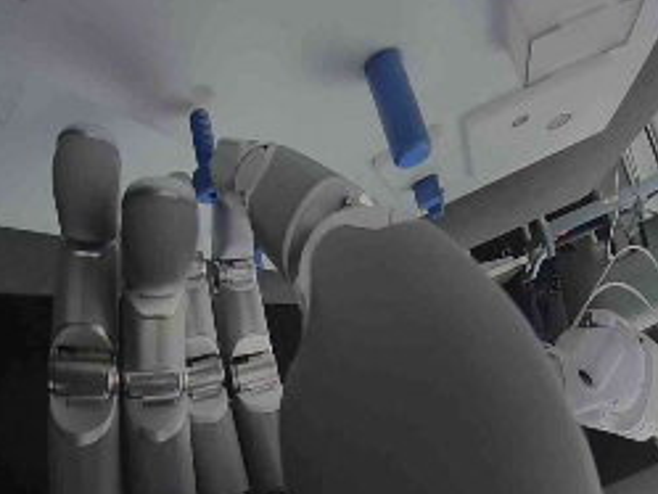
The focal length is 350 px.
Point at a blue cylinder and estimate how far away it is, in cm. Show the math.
Pixel: (389, 88)
Edges: (379, 54), (416, 164)
Size in pixels = sqrt((416 - 379)^2 + (164 - 54)^2) = 116 px
True size: about 3.9 cm
Distance = focal length * true size / size in pixels = 350 * 3.9 / 116 = 11.8 cm
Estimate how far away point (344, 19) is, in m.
0.114
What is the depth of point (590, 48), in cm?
13.3
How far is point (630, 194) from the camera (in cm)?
106.5
